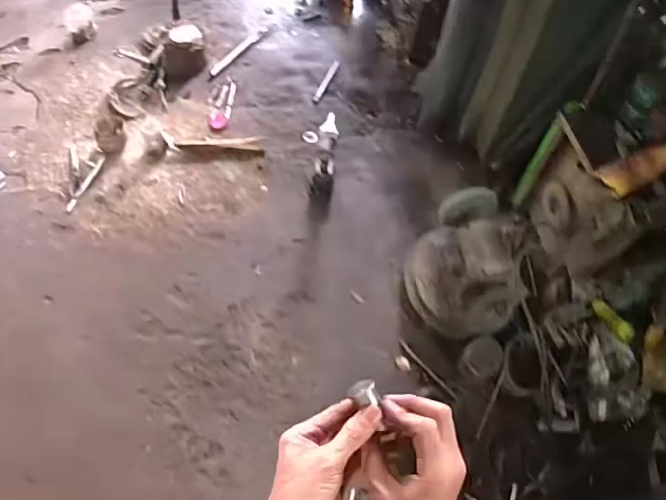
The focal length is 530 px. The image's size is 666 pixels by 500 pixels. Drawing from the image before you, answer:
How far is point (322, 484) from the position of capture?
369mm

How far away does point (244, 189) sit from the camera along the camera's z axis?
172.4cm

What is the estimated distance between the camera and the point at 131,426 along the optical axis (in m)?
1.333

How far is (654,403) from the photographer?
126.1 cm

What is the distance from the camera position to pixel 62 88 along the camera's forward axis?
6.279 ft

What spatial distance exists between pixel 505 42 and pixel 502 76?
13.0 centimetres

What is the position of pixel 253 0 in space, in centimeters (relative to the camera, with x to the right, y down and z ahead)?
(-34.6, -115.4, 224.2)

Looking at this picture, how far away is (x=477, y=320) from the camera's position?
142.3cm

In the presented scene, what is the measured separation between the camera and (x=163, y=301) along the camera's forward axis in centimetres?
150.6

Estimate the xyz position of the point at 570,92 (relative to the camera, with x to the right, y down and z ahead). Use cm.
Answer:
(79.4, -50.6, 156.6)

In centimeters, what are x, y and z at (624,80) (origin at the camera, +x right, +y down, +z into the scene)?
(82.8, -45.9, 126.5)

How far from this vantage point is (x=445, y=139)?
1926mm

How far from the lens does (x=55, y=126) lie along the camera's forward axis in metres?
1.810
